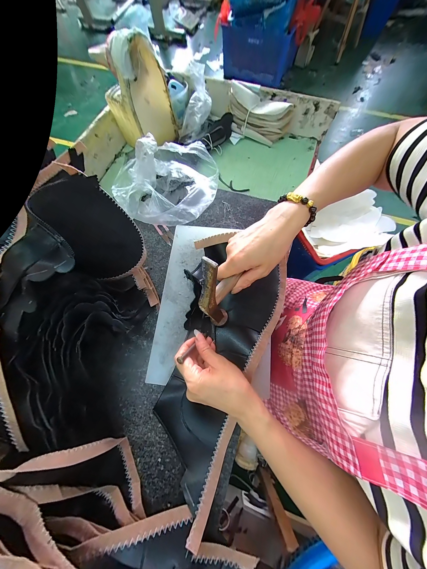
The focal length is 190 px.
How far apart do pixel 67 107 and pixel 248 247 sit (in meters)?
2.534

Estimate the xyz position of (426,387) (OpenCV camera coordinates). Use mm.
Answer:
(171, 82, 150)

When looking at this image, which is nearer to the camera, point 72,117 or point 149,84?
point 149,84

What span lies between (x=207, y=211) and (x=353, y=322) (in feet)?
1.146

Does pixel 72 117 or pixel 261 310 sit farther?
pixel 72 117

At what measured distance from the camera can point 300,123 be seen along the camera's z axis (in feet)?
1.667

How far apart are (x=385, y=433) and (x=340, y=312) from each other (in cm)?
11.9

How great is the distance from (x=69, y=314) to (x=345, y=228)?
2.973 ft

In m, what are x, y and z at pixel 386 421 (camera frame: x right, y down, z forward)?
(0.145, 0.115, 0.157)

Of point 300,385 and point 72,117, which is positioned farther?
point 72,117

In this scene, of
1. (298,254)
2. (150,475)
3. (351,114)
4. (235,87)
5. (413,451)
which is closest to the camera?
(413,451)

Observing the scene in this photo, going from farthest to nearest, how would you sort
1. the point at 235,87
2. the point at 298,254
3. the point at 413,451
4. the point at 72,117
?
the point at 72,117 → the point at 298,254 → the point at 235,87 → the point at 413,451

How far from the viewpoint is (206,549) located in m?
0.243

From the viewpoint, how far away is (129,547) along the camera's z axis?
221mm

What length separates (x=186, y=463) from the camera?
0.285m

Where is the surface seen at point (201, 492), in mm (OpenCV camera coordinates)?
(-16, 293, 264)

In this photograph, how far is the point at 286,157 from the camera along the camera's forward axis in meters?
0.510

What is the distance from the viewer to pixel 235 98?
1.495 feet

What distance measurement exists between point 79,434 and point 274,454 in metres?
0.264

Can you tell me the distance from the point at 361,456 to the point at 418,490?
0.036m

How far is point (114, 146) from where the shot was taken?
1.680 feet

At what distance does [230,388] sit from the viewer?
23.1 cm

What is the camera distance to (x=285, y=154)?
0.515 metres
